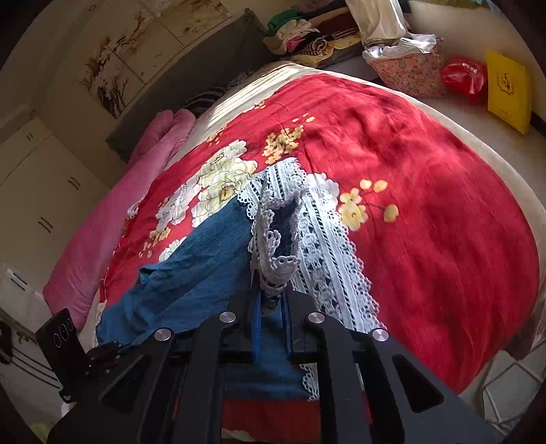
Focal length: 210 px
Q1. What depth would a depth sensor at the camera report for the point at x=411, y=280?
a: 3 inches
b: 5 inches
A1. b: 5 inches

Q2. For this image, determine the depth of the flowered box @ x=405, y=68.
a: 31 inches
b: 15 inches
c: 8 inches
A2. a: 31 inches

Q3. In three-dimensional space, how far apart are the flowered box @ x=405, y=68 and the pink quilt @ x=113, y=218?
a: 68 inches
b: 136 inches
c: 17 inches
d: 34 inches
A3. a: 68 inches

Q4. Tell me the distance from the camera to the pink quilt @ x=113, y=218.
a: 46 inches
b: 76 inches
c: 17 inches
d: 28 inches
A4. d: 28 inches

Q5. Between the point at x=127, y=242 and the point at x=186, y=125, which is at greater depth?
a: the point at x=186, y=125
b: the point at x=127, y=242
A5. a: the point at x=186, y=125

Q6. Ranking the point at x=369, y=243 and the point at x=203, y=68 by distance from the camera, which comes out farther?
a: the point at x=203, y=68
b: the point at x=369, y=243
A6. a: the point at x=203, y=68

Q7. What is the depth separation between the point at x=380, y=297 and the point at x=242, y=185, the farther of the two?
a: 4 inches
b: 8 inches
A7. b: 8 inches

